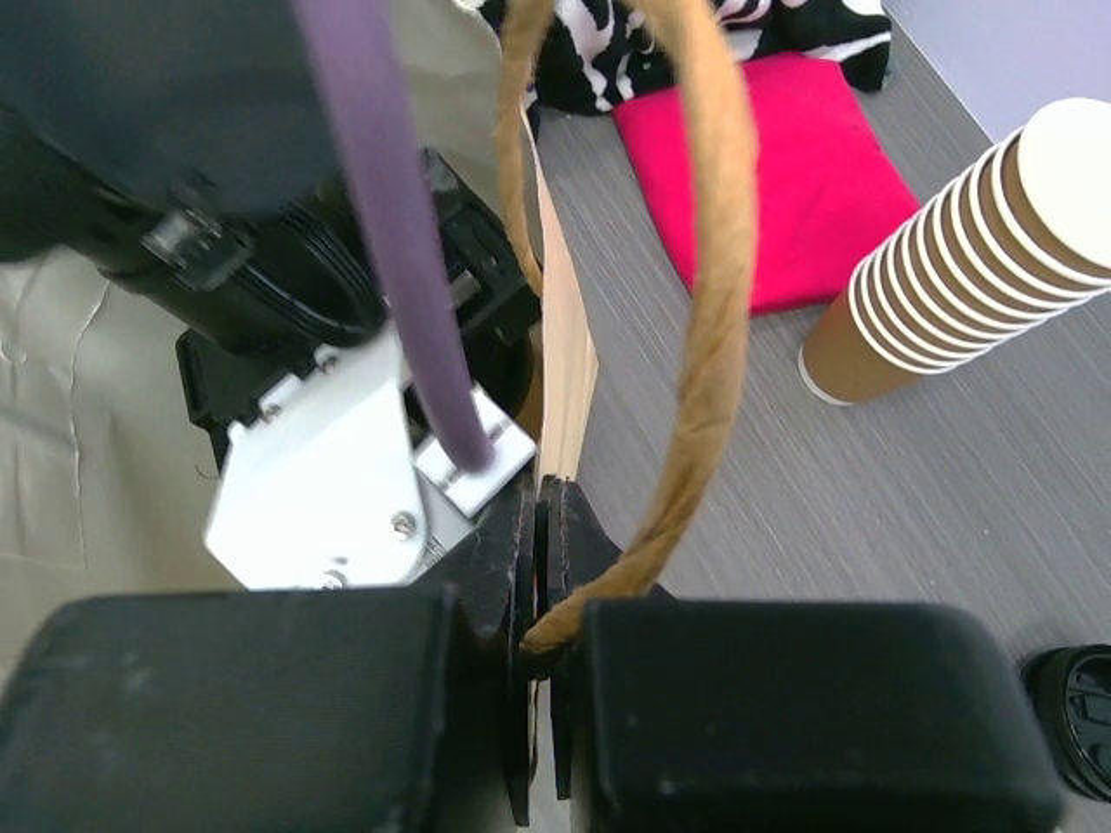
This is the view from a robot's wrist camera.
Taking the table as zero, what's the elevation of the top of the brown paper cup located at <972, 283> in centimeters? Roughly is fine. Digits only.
18

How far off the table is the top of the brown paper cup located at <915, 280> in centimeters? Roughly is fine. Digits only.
15

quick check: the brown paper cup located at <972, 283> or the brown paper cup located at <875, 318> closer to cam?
brown paper cup located at <972, 283>

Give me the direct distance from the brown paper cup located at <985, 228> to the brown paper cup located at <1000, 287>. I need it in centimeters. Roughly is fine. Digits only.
3

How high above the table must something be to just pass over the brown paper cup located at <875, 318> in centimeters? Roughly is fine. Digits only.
11

